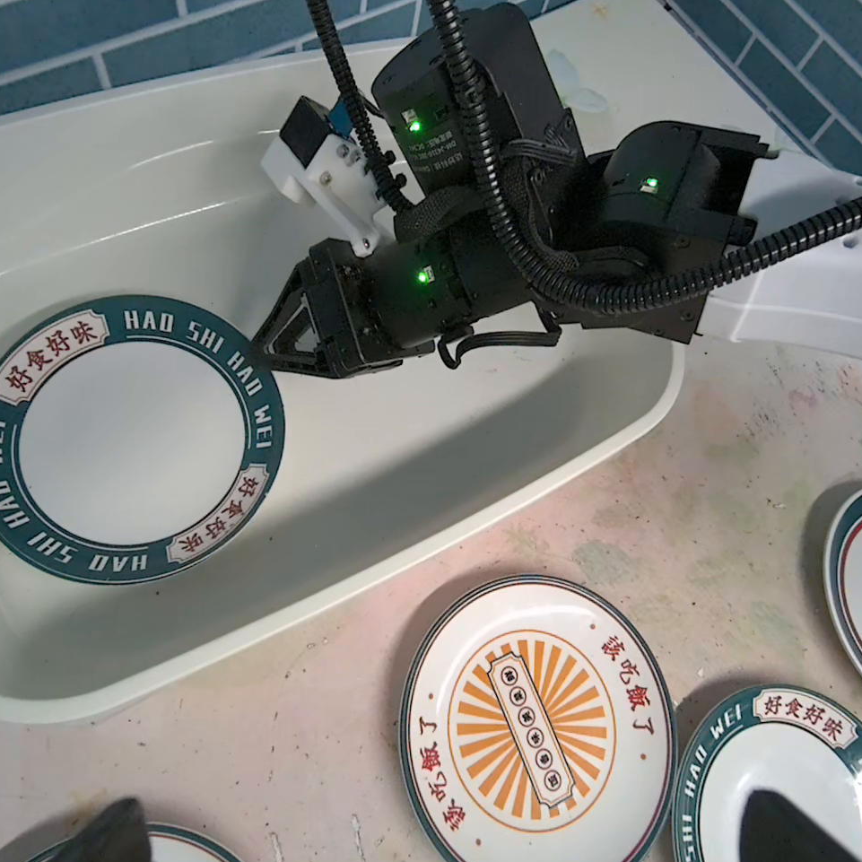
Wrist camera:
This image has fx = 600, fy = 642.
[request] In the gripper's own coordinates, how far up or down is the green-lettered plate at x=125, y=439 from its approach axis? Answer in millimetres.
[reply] Move 69 mm down.
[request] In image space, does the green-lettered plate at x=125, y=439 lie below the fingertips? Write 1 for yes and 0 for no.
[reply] 0.
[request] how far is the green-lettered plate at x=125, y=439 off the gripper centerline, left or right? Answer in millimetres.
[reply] 200 mm to the left, approximately.
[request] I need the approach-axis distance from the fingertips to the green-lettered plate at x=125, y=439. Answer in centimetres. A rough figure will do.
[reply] Around 30 cm forward.
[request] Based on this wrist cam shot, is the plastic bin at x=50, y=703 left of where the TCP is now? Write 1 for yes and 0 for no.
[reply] 1
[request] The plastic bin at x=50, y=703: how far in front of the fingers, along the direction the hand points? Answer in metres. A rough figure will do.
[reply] About 0.14 m along the axis.
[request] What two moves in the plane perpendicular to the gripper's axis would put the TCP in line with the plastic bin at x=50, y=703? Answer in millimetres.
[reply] The gripper should go 169 mm to the left and 115 mm down.
